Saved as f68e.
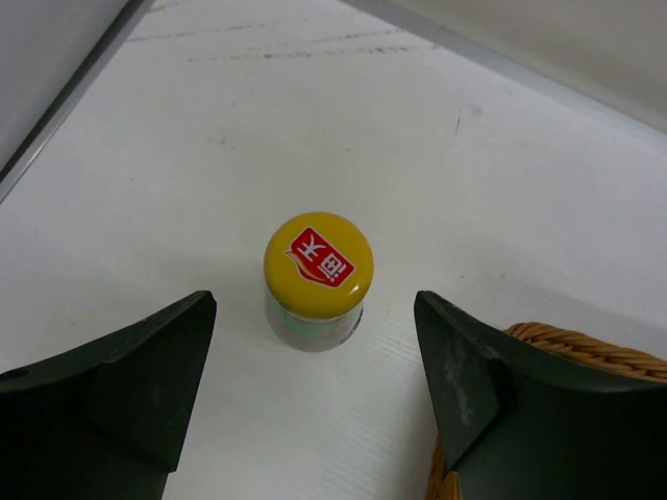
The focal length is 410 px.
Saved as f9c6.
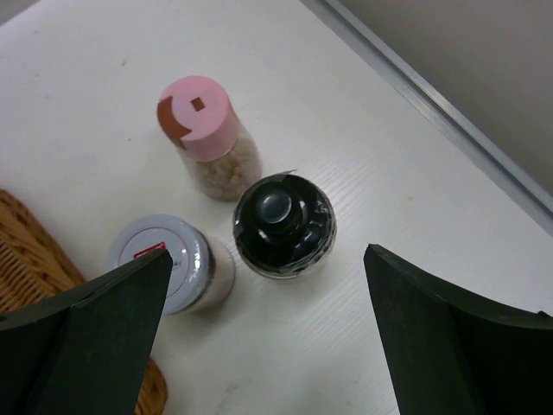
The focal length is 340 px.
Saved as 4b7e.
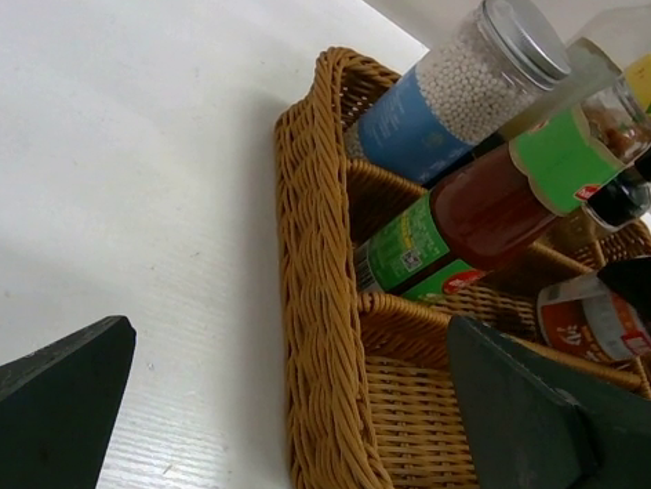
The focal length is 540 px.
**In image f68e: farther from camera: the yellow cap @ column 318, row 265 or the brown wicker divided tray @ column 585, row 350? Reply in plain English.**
That's the brown wicker divided tray.

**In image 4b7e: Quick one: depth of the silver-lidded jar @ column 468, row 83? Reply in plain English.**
The camera is 11 inches from the silver-lidded jar @ column 468, row 83.

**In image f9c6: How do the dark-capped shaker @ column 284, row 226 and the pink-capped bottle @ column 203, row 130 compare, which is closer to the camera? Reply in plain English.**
The closer one is the dark-capped shaker.

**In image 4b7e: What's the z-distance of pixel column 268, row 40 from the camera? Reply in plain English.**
The camera is 17 inches from pixel column 268, row 40.

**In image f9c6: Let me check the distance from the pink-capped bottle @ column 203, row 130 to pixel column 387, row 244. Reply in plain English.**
Around 7 inches.

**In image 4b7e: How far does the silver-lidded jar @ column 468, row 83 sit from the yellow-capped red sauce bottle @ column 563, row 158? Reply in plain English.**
3 inches

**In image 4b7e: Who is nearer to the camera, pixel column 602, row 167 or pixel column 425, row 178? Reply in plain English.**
The closer one is pixel column 602, row 167.

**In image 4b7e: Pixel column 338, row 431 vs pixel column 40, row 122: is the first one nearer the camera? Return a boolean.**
true

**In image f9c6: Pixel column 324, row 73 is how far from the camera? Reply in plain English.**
Its depth is about 13 inches.

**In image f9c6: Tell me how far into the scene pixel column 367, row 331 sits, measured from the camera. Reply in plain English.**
Looks like 11 inches.

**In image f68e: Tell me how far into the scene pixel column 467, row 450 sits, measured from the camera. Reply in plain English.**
Estimated at 4 inches.

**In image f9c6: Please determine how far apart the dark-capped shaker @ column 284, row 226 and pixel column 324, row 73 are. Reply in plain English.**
They're about 9 inches apart.

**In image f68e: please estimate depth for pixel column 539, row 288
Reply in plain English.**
I'd estimate 13 inches.

